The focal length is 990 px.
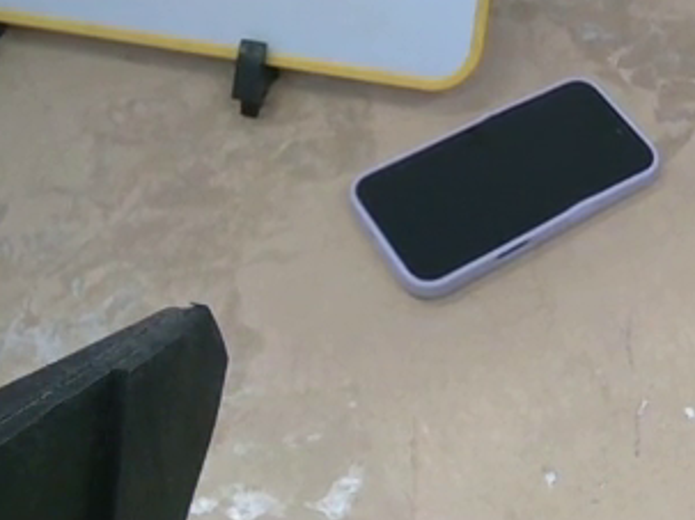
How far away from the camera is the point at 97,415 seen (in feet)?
0.39

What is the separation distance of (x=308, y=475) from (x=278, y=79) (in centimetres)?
21.8

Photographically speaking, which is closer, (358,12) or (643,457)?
(643,457)

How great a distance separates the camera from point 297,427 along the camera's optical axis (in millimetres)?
441

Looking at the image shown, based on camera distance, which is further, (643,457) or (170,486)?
(643,457)

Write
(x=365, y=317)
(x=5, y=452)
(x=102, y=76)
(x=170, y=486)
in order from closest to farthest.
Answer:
(x=5, y=452), (x=170, y=486), (x=365, y=317), (x=102, y=76)

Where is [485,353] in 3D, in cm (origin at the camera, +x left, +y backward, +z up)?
(-6.4, -45.2, -4.3)

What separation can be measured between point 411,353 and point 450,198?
8.0cm

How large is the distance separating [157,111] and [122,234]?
7.5cm

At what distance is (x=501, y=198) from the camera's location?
0.48m

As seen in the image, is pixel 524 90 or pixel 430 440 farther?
pixel 524 90

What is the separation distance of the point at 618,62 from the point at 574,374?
0.638 ft

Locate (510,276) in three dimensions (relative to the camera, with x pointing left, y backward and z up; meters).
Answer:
(-0.079, -0.472, -0.008)

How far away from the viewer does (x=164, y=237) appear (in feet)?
1.62

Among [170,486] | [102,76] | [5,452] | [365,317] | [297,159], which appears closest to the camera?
[5,452]

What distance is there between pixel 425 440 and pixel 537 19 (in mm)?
261

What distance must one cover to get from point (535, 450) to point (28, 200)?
268 millimetres

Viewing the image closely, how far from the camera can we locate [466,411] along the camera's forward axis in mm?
438

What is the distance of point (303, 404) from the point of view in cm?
44.6

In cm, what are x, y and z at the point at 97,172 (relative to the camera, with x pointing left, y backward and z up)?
(11.8, -51.4, 4.4)

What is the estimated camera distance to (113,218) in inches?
19.67

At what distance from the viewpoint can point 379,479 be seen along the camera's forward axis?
42.6 centimetres

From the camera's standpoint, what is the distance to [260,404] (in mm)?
447
